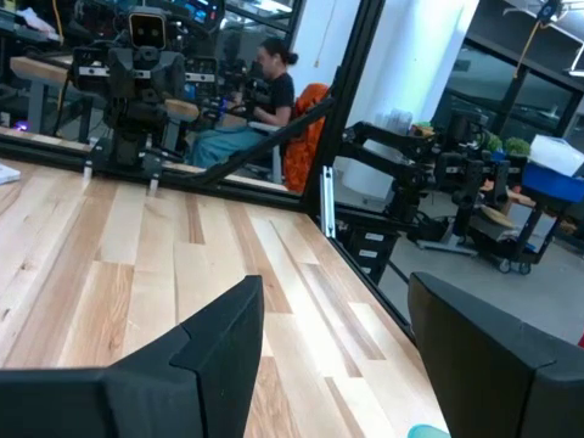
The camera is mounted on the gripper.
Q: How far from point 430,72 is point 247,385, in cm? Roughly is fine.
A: Roughly 383 cm in a straight line.
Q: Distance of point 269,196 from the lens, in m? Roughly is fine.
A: It's 0.82 m away.
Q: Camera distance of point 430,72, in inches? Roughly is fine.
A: Depth: 136 in.
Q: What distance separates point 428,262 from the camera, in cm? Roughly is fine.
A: Looks like 303 cm.
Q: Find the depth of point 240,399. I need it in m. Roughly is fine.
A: 0.08 m or so.
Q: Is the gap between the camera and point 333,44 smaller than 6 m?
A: Yes
